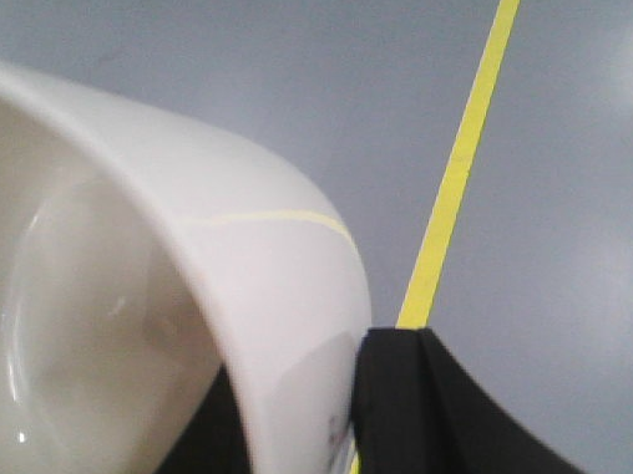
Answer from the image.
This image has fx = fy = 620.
the depth at the white bin at (x=120, y=301)? Use metres. Its depth is about 0.17 m.
From the camera, how far is the point at (x=507, y=452)? Use metres. Roughly 0.08 m from the viewpoint.
For the point at (x=366, y=453) and the point at (x=504, y=205), whose distance to the camera is larger? The point at (x=504, y=205) is further.
depth of the point at (x=400, y=314)
Use metres. Its depth is about 1.21 m.
The point at (x=439, y=194) is how far from the camera? Use metres. 1.37 m.
